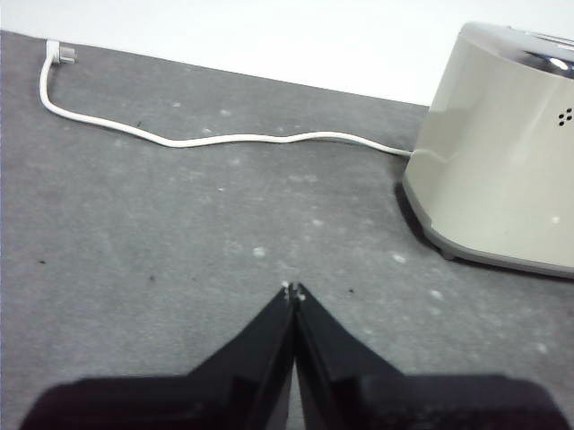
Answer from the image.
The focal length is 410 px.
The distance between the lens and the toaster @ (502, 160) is 30.4 cm.
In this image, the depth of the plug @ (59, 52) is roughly 62.6 cm.
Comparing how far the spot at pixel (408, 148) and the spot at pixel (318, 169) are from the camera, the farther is the spot at pixel (408, 148).
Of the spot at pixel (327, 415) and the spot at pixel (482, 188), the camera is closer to the spot at pixel (327, 415).
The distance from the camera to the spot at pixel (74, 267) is 28.8 cm.
